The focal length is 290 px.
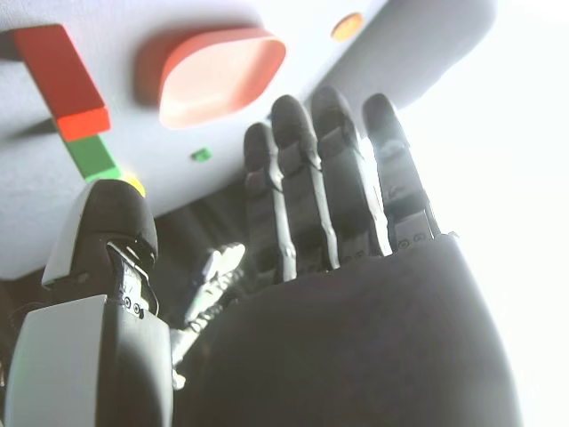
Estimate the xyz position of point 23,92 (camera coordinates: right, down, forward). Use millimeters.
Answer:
(-206, -99, 208)

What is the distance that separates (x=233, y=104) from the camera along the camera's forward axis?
386mm

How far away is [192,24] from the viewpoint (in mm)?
239

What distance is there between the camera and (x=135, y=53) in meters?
0.234

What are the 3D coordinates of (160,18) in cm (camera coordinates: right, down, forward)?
(-10.8, -15.7, 21.7)

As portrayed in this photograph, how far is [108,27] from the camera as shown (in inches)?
7.84

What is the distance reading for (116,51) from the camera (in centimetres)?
22.2

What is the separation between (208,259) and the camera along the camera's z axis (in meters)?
0.329

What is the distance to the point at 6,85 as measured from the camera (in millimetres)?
195

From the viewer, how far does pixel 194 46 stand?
0.819 ft

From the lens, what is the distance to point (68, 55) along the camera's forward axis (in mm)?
180
